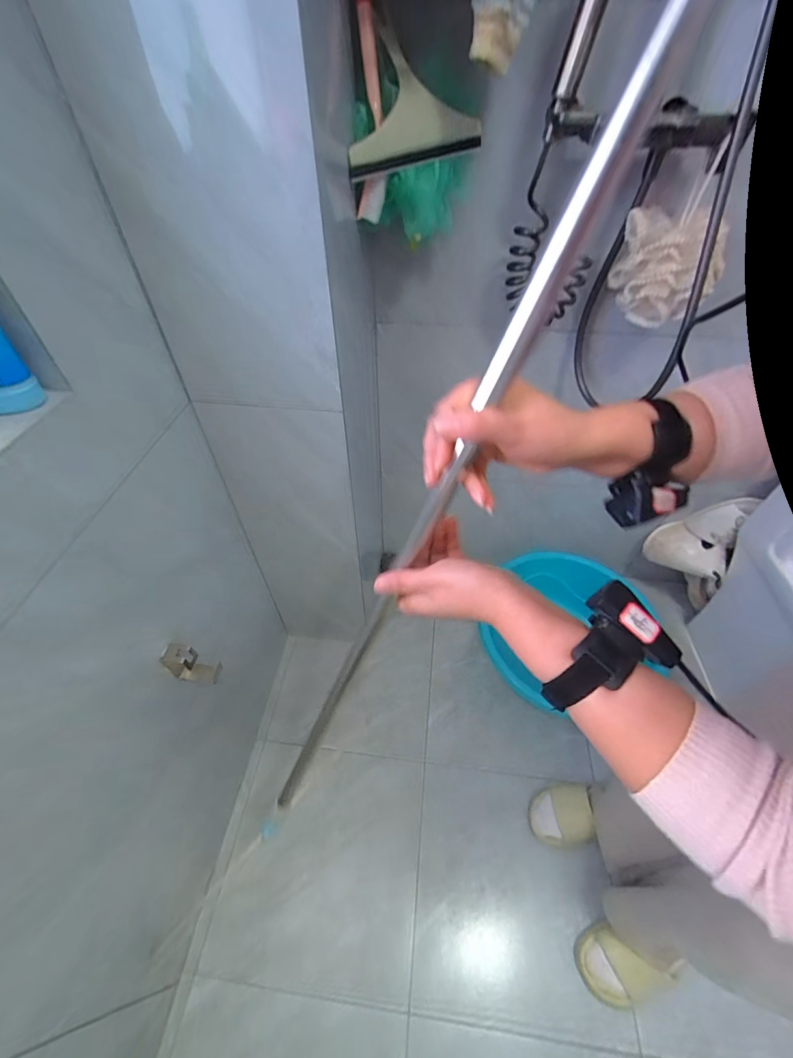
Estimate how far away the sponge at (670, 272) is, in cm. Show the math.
Edge pixels: (654, 206), (654, 329)
Physical size ≈ 19.5 cm
Size in the image = 329 - 206 = 123 px
Focal length ≈ 410 px
Depth = focal length * physical size / size in the image = 410 * 19.5 / 123 = 65.0 cm
